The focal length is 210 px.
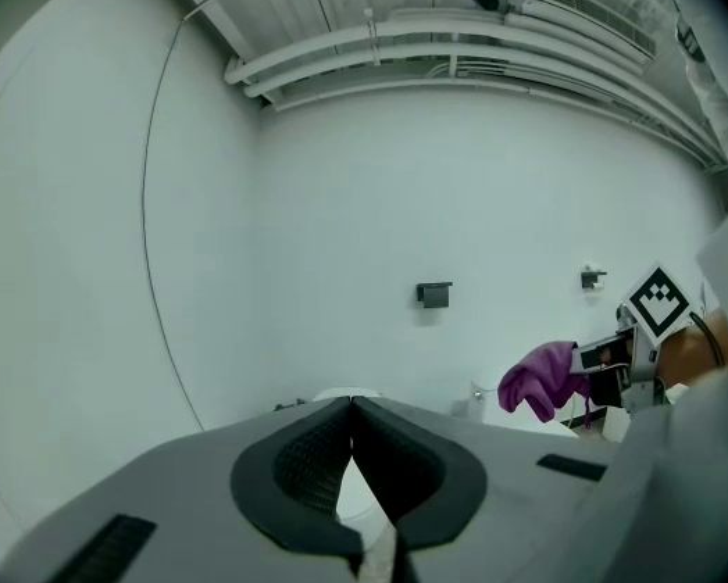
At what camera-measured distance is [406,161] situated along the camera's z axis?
1222 mm

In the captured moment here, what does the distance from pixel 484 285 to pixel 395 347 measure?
0.650 metres

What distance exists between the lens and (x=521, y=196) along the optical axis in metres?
1.136

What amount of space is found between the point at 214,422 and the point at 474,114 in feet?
8.236

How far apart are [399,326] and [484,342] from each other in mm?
528

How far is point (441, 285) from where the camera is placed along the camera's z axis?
3.626 feet

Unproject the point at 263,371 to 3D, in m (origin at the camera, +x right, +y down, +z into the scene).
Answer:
(-0.687, 0.551, 1.295)

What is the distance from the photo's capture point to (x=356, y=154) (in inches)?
49.64

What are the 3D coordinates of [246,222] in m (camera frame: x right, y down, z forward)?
(-0.780, -0.467, 1.253)

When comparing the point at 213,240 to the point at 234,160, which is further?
the point at 234,160

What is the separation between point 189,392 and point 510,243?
1.893m

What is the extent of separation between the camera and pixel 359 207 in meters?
1.258

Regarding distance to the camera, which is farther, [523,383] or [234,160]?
[234,160]

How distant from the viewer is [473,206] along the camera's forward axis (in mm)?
1177

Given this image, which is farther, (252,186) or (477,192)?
(252,186)

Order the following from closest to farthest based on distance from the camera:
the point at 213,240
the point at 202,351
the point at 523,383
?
the point at 523,383
the point at 202,351
the point at 213,240

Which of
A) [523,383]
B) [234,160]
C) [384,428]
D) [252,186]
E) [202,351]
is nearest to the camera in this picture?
[384,428]

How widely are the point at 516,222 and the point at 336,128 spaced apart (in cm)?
135.9

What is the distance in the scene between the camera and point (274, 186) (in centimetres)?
133.0

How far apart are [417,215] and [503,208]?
22.06 inches

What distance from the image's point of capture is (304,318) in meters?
1.300

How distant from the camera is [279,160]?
52.33 inches

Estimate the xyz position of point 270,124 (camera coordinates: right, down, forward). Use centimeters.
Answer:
(-73.6, -136.9, 134.8)
